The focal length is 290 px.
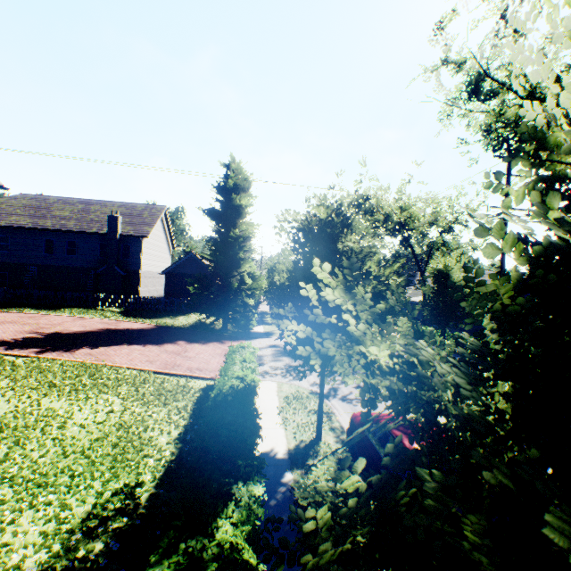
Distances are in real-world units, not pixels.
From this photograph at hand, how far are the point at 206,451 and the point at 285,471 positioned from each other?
111 inches

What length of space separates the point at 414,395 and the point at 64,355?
15.9 meters

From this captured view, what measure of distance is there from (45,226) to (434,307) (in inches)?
1386

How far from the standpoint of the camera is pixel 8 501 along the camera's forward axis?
5.03 m

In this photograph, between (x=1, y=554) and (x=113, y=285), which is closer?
(x=1, y=554)

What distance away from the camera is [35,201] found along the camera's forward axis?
31031mm

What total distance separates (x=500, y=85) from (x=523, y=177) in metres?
20.8

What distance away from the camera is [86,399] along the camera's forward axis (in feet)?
29.6

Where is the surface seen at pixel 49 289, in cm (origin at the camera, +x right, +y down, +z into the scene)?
(-2294, 39, 2775)

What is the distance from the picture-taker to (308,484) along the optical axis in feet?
21.2

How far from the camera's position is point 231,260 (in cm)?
2262

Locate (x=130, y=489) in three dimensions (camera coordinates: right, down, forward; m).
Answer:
(-3.17, 4.18, 5.85)

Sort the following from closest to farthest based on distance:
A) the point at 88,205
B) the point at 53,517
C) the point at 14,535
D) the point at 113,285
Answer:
the point at 14,535, the point at 53,517, the point at 113,285, the point at 88,205

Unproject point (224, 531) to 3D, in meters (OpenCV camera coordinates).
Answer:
(-0.73, 2.92, 3.39)

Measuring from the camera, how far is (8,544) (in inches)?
171

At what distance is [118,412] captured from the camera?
28.4ft

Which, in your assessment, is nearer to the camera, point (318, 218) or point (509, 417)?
point (509, 417)

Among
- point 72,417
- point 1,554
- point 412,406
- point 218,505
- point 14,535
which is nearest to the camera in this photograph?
point 412,406

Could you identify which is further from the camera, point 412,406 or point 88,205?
point 88,205

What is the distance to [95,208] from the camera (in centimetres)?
3136

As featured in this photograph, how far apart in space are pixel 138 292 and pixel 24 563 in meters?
26.9

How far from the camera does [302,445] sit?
808 centimetres

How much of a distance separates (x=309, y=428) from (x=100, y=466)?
553 centimetres
